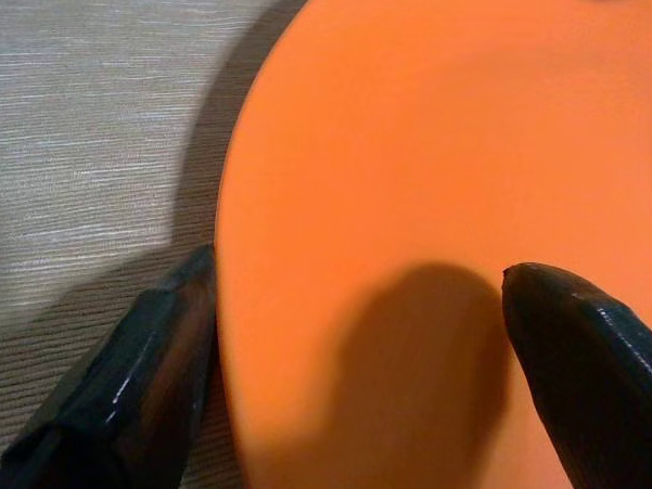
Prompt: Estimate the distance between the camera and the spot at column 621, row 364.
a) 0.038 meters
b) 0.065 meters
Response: b

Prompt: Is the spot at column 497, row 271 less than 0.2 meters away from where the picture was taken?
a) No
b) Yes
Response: b

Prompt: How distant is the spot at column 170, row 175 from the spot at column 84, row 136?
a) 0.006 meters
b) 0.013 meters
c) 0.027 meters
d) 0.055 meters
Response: c

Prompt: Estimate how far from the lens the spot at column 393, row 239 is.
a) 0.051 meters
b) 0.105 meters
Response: b

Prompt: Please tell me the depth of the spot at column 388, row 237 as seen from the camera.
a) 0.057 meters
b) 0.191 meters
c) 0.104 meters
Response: c

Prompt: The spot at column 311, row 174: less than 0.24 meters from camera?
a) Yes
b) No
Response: a

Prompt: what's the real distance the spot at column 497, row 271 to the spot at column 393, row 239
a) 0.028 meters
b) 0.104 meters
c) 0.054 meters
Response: a

